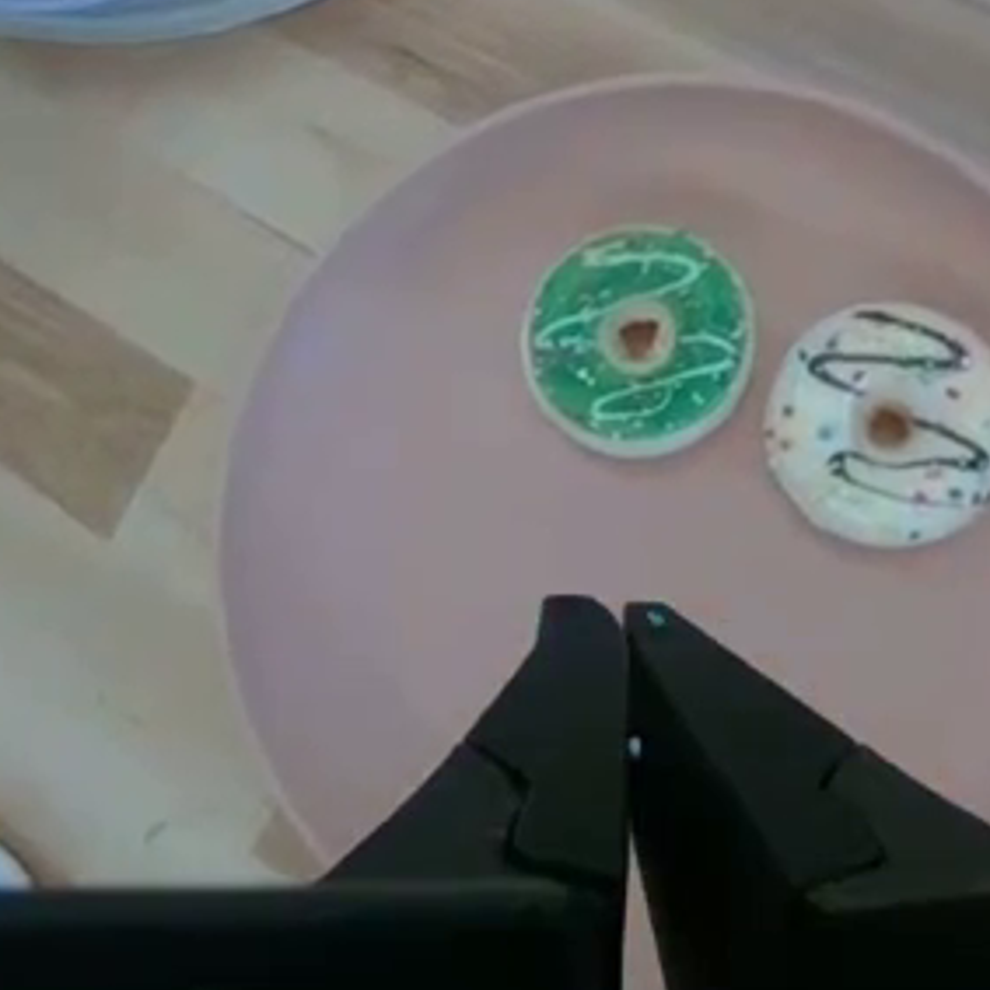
- If a pointer moved straight across the picture from right to left, would it pass the white donut seen at [893, 421] before the green donut seen at [641, 316]?
- yes
- If the white donut seen at [893, 421] and the green donut seen at [641, 316] swapped places, which way would the green donut seen at [641, 316] have to move across the image, right or left?
- right
